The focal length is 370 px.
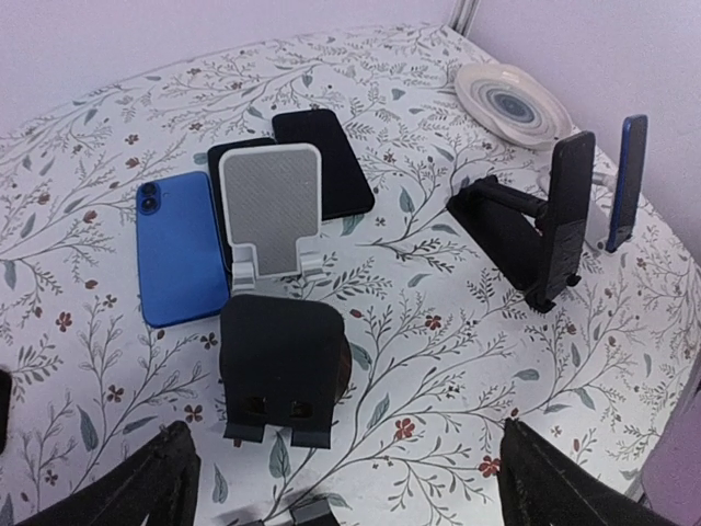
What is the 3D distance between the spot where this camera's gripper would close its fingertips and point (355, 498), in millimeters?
160

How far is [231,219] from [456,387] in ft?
0.66

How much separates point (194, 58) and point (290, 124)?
22.1 centimetres

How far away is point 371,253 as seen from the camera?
31.6cm

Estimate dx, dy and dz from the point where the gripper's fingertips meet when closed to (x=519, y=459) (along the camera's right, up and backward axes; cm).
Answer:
(4.3, 0.1, 1.5)

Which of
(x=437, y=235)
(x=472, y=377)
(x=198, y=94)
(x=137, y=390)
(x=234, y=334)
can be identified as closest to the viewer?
(x=234, y=334)

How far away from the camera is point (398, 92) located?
45.4 centimetres

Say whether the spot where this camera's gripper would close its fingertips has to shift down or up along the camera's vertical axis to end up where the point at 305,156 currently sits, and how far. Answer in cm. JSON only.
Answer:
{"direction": "up", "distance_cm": 11.6}

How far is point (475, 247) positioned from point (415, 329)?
4.23 inches

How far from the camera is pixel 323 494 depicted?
212 mm

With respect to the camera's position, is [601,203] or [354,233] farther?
[601,203]

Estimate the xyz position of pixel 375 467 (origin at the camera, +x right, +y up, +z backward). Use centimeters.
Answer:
(1.9, -14.1, -22.5)

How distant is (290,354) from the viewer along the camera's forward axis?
0.659ft

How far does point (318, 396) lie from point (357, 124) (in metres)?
0.30

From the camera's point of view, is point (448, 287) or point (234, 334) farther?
point (448, 287)

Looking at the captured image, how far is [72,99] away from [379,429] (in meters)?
0.53

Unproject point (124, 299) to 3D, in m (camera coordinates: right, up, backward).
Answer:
(-0.177, -0.033, -0.260)

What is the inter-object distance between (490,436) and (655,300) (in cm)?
29.0

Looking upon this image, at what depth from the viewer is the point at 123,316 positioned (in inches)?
9.97

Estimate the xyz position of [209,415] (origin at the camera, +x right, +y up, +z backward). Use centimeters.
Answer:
(-9.4, -10.8, -22.8)

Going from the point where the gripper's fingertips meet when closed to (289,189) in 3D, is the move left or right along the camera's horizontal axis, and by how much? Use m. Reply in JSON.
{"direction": "left", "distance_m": 0.038}

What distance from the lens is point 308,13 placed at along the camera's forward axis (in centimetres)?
49.1

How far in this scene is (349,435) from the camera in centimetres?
23.5

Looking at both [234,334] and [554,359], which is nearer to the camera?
[234,334]

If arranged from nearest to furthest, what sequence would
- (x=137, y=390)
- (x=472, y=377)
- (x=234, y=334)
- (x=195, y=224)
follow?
1. (x=234, y=334)
2. (x=137, y=390)
3. (x=472, y=377)
4. (x=195, y=224)

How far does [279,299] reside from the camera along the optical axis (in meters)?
0.19

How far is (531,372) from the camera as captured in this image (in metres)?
0.28
